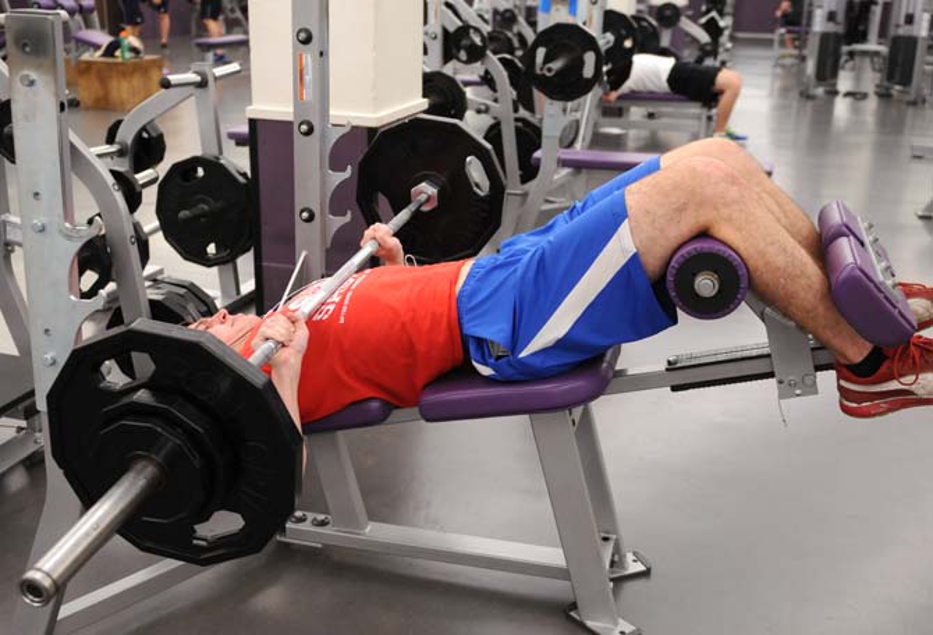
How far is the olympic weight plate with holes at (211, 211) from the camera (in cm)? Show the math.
Edge pixels: (206, 155), (206, 267)
Actual span ≈ 29.6 cm
Span in the image = 267 − 155 = 112 px
Focal length ≈ 1000 px
Distance from the camera = focal length × actual span / span in the image = 1000 × 29.6 / 112 = 264.3 cm
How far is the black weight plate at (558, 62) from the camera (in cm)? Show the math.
Edge pixels: (564, 22), (564, 102)
Actual span ≈ 29.7 cm
Span in the image = 102 − 22 = 80 px
Distance from the camera = focal length × actual span / span in the image = 1000 × 29.7 / 80 = 371.2 cm
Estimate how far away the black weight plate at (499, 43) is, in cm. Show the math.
Edge pixels: (487, 42), (514, 42)
Actual span ≈ 13.8 cm
Span in the image = 514 − 487 = 27 px
Distance from the camera = focal length × actual span / span in the image = 1000 × 13.8 / 27 = 511.1 cm
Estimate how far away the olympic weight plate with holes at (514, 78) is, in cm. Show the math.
Edge pixels: (481, 75), (534, 106)
Actual span ≈ 30.8 cm
Span in the image = √((534 − 481)² + (106 − 75)²) = 61 px
Distance from the camera = focal length × actual span / span in the image = 1000 × 30.8 / 61 = 504.9 cm
